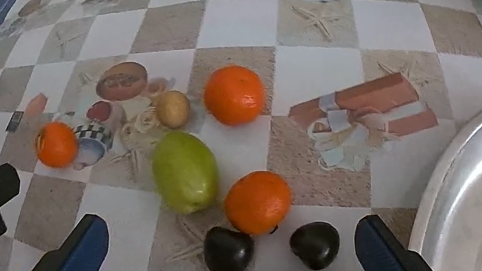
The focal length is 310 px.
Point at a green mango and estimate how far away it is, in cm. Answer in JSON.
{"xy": [185, 173], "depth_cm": 17.0}
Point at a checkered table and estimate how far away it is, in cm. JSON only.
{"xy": [313, 65], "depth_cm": 22.5}
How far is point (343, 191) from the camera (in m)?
0.179
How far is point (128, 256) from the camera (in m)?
0.186
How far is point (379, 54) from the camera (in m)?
0.216
